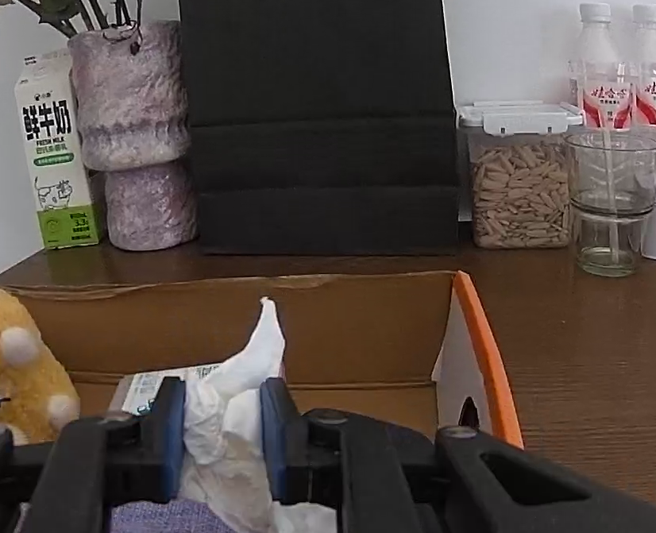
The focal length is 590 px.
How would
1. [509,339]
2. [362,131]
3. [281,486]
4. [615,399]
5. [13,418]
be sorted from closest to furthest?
[281,486] < [13,418] < [615,399] < [509,339] < [362,131]

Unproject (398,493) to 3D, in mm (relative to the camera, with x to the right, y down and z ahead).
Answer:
(10, 30, 73)

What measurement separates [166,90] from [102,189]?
16.6 cm

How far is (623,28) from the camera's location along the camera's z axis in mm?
518

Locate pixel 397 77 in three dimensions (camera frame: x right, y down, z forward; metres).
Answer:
(0.065, -0.164, 0.499)

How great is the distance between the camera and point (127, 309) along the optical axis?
339 millimetres

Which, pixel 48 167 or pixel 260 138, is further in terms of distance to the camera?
pixel 48 167

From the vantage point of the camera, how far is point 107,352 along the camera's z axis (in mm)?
352

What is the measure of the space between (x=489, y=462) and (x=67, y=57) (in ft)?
2.187

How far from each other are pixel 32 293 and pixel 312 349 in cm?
18.1

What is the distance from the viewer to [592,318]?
400mm

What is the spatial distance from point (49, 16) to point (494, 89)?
1.561 feet

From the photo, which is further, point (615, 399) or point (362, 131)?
point (362, 131)

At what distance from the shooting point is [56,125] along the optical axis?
23.86 inches

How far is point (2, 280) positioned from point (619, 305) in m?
0.595

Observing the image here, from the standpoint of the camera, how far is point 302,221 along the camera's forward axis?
56.4cm

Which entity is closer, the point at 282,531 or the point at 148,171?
the point at 282,531

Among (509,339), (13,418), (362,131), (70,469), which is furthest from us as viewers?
(362,131)

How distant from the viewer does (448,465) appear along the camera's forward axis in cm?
8.5

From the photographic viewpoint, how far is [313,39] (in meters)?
0.509

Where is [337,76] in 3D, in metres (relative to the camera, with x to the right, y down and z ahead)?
(0.012, -0.169, 0.514)

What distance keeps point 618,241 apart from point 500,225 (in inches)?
4.56

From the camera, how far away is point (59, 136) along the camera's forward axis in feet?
2.001
